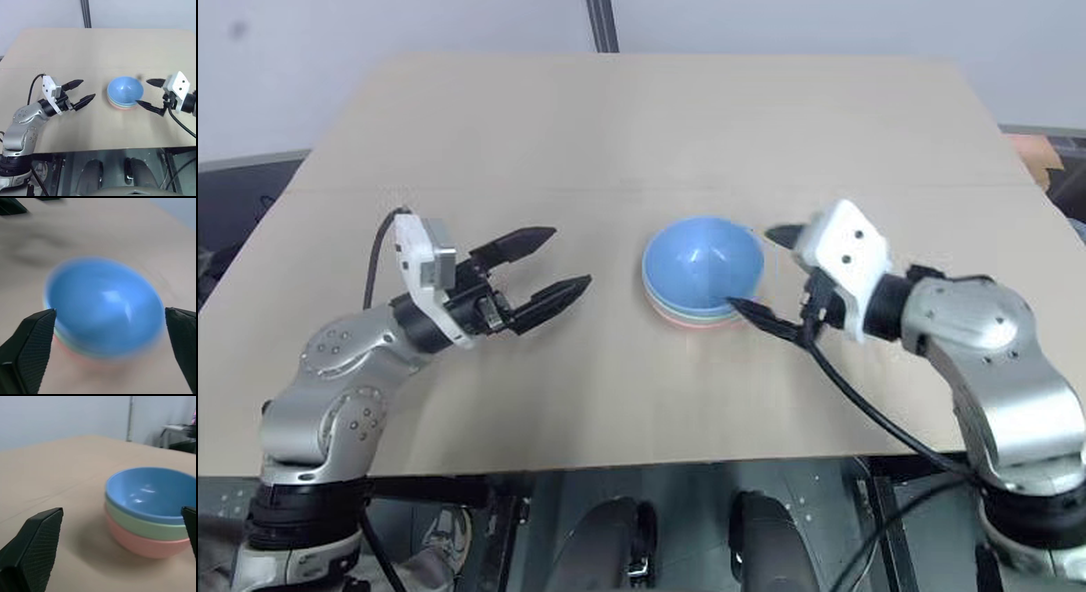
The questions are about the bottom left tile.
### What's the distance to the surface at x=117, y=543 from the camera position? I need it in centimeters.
It's about 25.6 centimeters away.

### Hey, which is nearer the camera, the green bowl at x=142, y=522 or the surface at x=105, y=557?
The green bowl at x=142, y=522 is closest.

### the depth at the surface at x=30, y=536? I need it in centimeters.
Roughly 6.6 centimeters.

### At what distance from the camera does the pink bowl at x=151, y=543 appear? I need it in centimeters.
Around 19.4 centimeters.

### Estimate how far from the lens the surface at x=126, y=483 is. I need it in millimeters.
The depth is 280 millimeters.

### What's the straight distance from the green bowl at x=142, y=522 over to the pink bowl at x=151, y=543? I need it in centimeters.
Somewhere around 2.9 centimeters.

